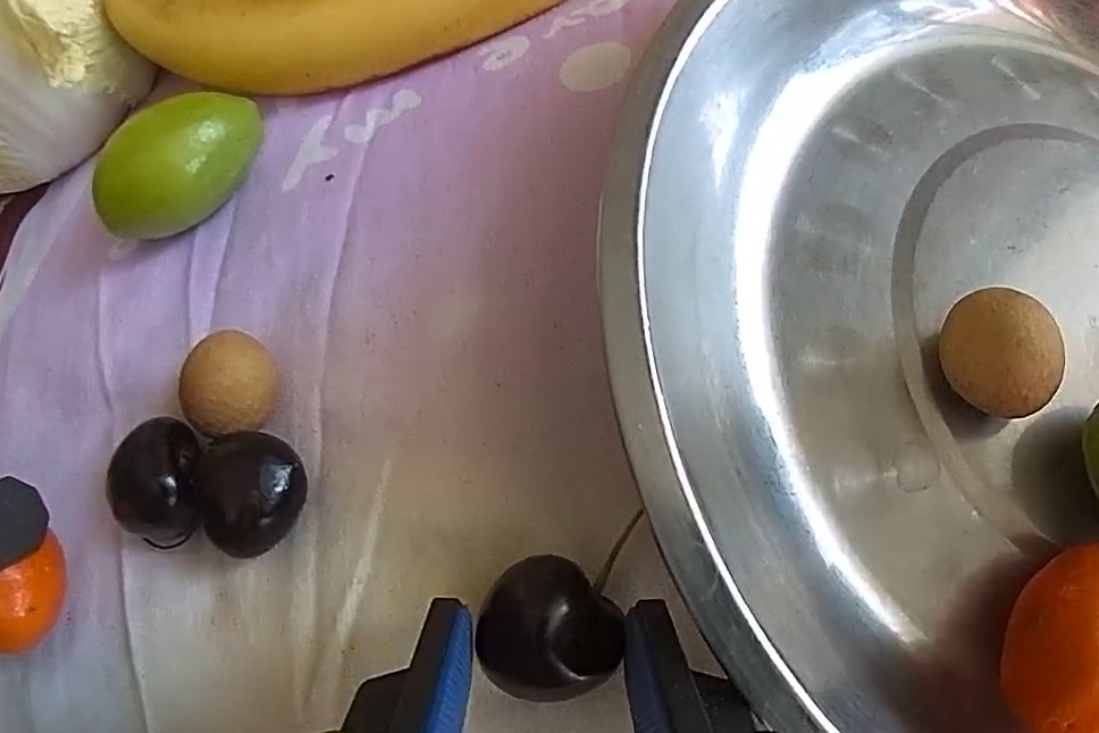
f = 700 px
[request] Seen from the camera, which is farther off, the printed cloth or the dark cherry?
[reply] the printed cloth
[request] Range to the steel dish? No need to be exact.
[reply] 11 centimeters
